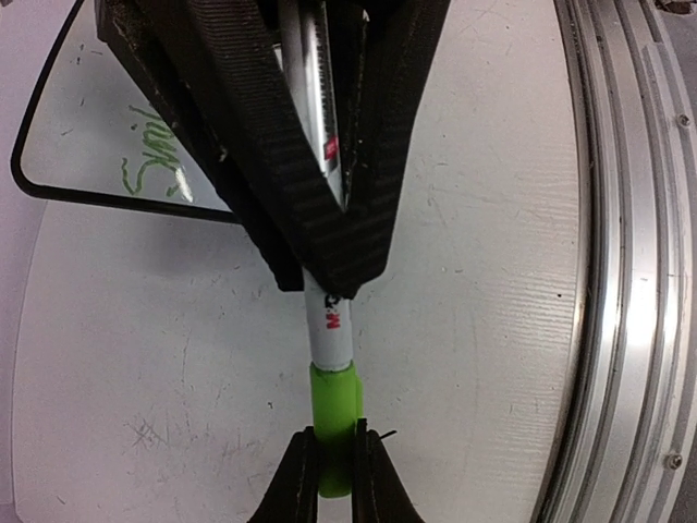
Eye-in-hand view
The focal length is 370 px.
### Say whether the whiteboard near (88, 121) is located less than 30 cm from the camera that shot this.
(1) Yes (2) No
1

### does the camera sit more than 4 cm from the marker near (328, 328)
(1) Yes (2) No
1

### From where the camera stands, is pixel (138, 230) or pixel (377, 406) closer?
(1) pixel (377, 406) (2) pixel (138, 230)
1

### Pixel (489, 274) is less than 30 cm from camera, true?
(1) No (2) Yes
2

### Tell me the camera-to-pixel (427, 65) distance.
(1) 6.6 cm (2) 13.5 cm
1

